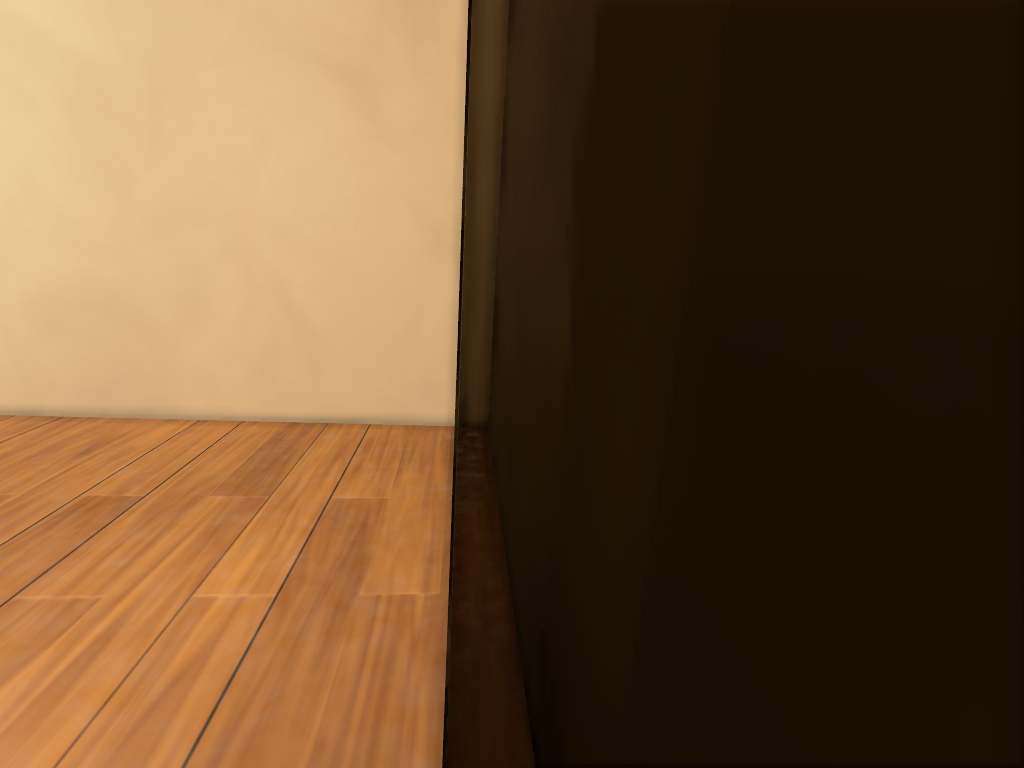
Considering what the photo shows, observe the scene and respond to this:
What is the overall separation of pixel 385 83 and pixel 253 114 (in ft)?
1.209

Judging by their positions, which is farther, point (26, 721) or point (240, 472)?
point (240, 472)

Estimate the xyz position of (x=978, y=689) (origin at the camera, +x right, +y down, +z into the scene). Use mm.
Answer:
(88, 58, 94)

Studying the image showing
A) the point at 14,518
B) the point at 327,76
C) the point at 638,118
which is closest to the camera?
the point at 638,118

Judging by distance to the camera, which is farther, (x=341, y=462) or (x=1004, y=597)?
(x=341, y=462)

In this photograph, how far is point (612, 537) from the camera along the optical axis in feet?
1.028

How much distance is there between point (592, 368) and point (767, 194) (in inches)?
8.54

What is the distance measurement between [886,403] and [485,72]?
1539 millimetres

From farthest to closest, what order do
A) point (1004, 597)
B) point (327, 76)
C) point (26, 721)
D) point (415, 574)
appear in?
point (327, 76)
point (415, 574)
point (26, 721)
point (1004, 597)

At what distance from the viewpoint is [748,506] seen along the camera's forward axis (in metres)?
0.169

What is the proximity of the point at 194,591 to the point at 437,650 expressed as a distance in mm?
416

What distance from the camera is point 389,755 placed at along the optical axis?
557 mm

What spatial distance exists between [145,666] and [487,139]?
1382mm

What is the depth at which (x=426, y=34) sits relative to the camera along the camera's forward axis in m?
1.339

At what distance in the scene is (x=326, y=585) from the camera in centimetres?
82.9

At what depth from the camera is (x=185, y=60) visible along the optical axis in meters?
1.302

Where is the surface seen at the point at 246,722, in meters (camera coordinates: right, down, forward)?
(-0.314, 0.400, 0.585)

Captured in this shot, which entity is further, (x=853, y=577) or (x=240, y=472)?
(x=240, y=472)

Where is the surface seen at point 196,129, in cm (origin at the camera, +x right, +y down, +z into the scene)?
(-85.7, -69.1, 134.4)

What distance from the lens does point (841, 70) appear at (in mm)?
134

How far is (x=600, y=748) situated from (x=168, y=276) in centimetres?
162.3

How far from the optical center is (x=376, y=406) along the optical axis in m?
1.587

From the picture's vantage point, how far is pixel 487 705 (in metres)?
0.626
